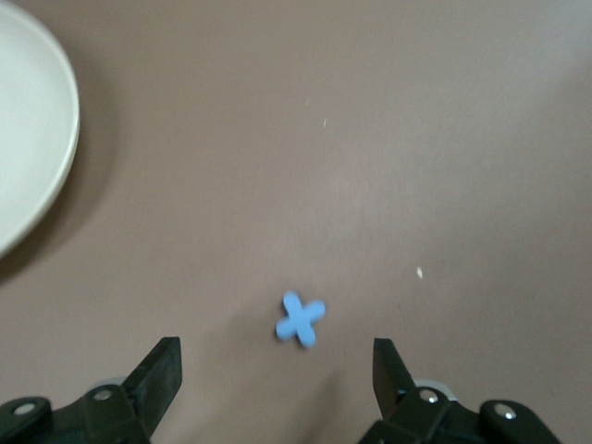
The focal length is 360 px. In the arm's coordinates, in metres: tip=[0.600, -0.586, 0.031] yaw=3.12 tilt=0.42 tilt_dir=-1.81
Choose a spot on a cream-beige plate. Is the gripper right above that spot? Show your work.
Cream-beige plate: at (28, 140)
Spot straight below the gripper: (274, 359)
Error right in the picture ≈ -0.151 m
Error up in the picture ≈ 0.128 m
Picture right, in the arm's axes = (cos(yaw), sin(yaw)) = (cos(3.12), sin(3.12)) = (-1.000, 0.022)
Picture up, in the arm's axes = (-sin(yaw), cos(yaw)) = (-0.022, -1.000)
Move = error right × picture right + error up × picture up = -0.151 × (-1.000, 0.022) + 0.128 × (-0.022, -1.000) = (0.148, -0.131) m
Goal = tip + move = (0.600, -0.586) + (0.148, -0.131) = (0.748, -0.717) m
Distance to move = √(0.148² + (-0.131)²) = 0.198 m
Lined up (within 0.02 m)? 0.198 ≥ 0.02, so no
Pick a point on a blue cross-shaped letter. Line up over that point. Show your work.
Blue cross-shaped letter: at (300, 319)
Spot straight below the gripper: (274, 359)
Error right in the picture ≈ 0.014 m
Error up in the picture ≈ 0.020 m
Picture right, in the arm's axes = (cos(yaw), sin(yaw)) = (cos(3.12), sin(3.12)) = (-1.000, 0.022)
Picture up, in the arm's axes = (-sin(yaw), cos(yaw)) = (-0.022, -1.000)
Move = error right × picture right + error up × picture up = 0.014 × (-1.000, 0.022) + 0.020 × (-0.022, -1.000) = (-0.014, -0.020) m
Goal = tip + move = (0.600, -0.586) + (-0.014, -0.020) = (0.586, -0.606) m
Distance to move = √((-0.014)² + (-0.020)²) = 0.024 m
Lined up to begin with (within 0.02 m)? 0.024 ≥ 0.02, so no
